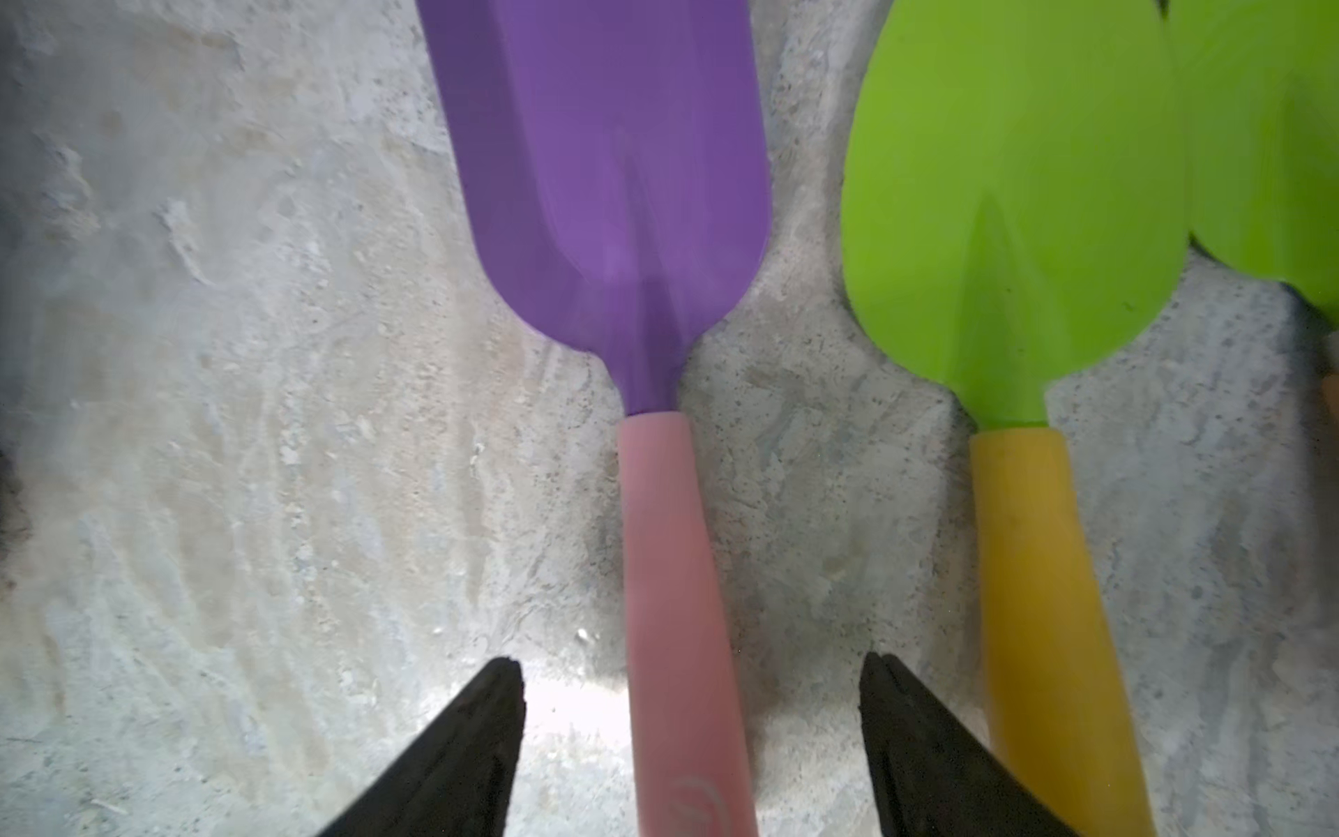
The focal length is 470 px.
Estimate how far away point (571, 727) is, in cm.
11.9
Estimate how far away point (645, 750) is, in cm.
9.3
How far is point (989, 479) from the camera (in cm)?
9.9
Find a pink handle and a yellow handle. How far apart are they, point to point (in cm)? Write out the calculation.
Pink handle: pixel (690, 757), depth ≈ 9.0 cm
Yellow handle: pixel (1057, 710), depth ≈ 8.5 cm
Offset in the image plane ≈ 6.8 cm
Depth offset = 9.0 - 8.5 = 0.5 cm
Total distance = √(offset in the image plane² + depth offset²) = √(6.8² + 0.5²) = 6.8 cm
